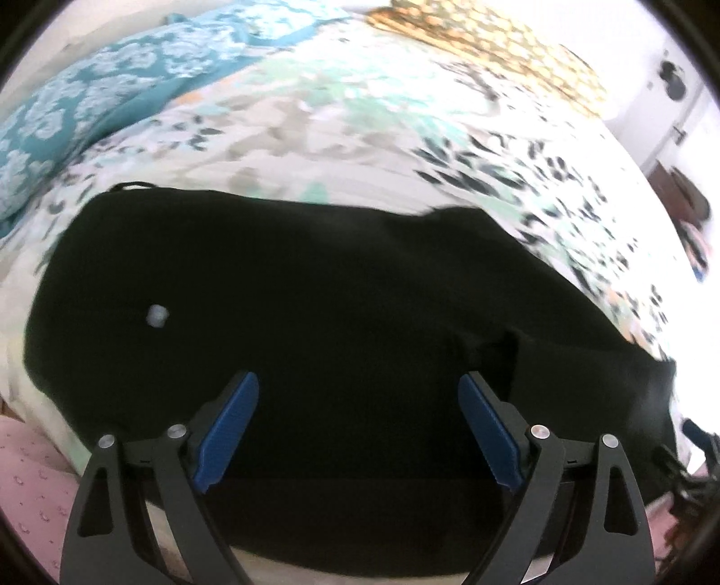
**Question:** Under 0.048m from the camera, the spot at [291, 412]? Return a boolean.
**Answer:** false

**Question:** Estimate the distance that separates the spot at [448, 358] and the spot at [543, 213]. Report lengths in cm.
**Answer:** 26.3

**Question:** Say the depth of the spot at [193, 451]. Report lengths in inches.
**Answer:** 2.3

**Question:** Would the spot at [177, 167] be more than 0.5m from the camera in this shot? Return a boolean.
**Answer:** false

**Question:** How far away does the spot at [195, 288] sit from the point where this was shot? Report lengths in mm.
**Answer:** 125

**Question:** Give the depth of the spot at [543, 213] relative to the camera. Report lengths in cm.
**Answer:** 27.4

